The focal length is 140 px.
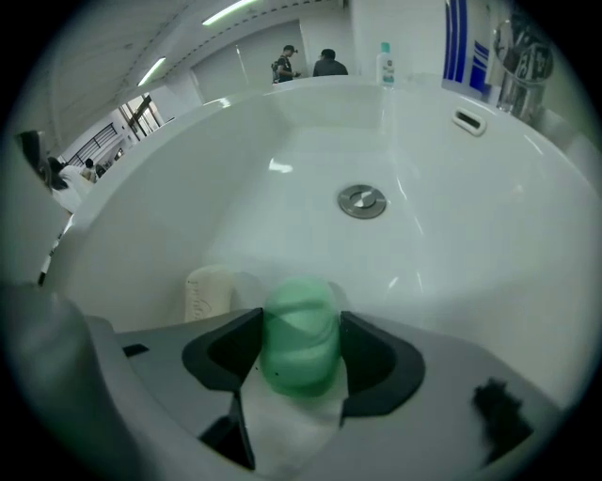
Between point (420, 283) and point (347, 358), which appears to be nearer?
point (347, 358)

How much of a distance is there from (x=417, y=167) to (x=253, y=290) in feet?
0.816

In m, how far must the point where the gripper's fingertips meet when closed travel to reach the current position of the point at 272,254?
0.072

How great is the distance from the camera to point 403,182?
16.9 centimetres

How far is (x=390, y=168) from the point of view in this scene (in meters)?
0.195

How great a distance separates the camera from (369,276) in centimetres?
12.9

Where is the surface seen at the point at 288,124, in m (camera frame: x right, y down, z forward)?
(-0.038, -0.311, 0.310)

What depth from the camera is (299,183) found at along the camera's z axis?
0.700 feet

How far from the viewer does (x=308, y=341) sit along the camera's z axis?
0.079 meters

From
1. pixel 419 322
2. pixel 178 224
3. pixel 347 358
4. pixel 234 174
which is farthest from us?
pixel 234 174

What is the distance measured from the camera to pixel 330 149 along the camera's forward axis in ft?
0.824

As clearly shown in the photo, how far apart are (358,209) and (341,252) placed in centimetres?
6.3

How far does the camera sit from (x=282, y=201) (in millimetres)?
199

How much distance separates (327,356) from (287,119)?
0.462m

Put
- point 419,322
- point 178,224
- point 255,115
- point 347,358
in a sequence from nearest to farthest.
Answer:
point 347,358, point 419,322, point 178,224, point 255,115

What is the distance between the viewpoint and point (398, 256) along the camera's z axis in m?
0.131

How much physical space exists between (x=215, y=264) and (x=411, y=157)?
0.982 ft

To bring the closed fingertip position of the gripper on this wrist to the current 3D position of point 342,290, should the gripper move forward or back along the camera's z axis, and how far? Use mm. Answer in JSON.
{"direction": "forward", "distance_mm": 21}

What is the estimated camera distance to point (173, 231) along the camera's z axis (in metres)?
0.131

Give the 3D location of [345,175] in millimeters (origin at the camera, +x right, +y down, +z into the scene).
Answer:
(67, -106, 207)

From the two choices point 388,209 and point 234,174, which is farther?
point 234,174

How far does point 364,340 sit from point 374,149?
30.4cm

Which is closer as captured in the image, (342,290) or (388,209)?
(342,290)

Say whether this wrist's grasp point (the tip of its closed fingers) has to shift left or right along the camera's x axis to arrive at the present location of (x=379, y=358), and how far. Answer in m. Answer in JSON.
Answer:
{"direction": "right", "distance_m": 0.042}

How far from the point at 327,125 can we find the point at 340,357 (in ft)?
1.436

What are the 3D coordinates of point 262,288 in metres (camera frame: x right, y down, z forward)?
(-0.041, 0.048, 0.140)

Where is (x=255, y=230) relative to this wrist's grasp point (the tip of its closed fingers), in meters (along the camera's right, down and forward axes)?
(-0.055, -0.068, 0.073)
